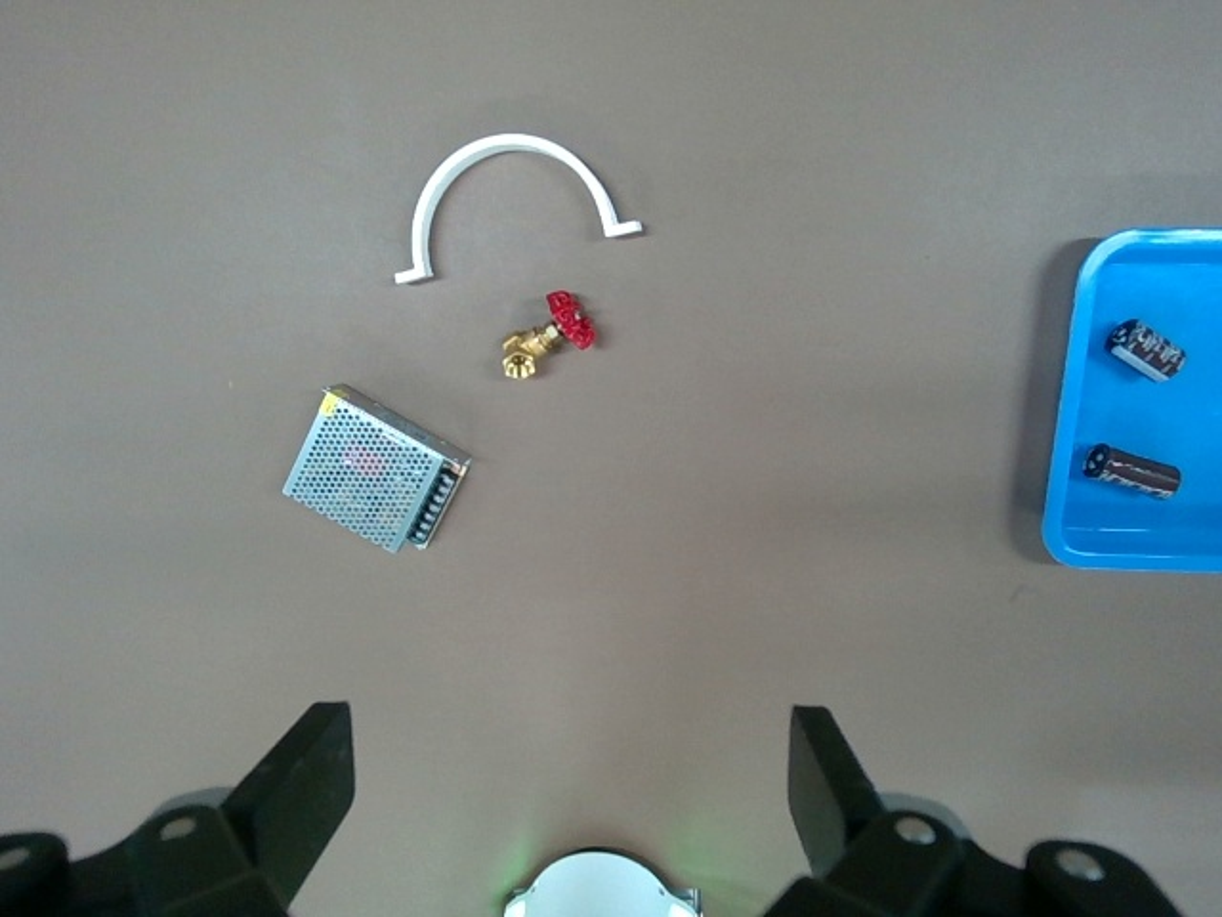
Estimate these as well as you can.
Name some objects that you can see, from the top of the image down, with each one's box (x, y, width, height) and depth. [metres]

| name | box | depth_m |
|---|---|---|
| white curved plastic handle | [395, 134, 248, 151] | 0.569 |
| blue plastic tray | [1043, 229, 179, 342] | 0.569 |
| brass valve with red handle | [502, 290, 94, 90] | 0.587 |
| black cylindrical capacitor | [1107, 319, 79, 63] | 0.553 |
| metal power supply | [283, 386, 187, 166] | 0.616 |
| black cylindrical capacitor | [1083, 443, 99, 56] | 0.579 |

